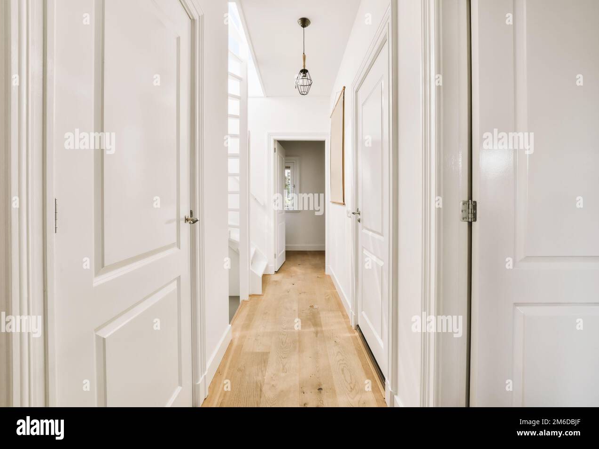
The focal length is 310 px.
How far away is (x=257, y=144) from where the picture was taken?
4.52 meters

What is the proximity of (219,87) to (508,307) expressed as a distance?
1.98 meters

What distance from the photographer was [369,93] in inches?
87.2

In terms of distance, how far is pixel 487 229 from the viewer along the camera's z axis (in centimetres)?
109

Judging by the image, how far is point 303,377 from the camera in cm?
184

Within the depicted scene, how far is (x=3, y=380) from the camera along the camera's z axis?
591 mm

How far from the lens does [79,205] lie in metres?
0.77

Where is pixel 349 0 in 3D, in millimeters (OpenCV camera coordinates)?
(400, -1800, 2457)

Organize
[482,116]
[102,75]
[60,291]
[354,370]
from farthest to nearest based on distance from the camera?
[354,370]
[482,116]
[102,75]
[60,291]

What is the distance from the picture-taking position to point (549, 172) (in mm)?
1083

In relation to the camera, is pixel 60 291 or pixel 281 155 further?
pixel 281 155

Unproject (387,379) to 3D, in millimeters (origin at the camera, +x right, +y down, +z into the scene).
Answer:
(470, 825, 1627)

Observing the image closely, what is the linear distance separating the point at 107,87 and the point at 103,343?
28.7 inches

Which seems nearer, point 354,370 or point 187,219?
point 187,219

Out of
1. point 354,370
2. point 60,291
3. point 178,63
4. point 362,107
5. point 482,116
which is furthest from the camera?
point 362,107

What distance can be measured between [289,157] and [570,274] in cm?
598

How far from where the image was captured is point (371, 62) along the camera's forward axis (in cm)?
209

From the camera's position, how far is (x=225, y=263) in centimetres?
219

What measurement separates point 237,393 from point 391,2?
2217 mm

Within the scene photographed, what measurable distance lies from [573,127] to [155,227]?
157 cm

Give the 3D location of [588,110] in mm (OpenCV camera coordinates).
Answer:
(1022, -402, 1082)

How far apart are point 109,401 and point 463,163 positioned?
1.40 m

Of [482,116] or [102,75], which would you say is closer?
[102,75]
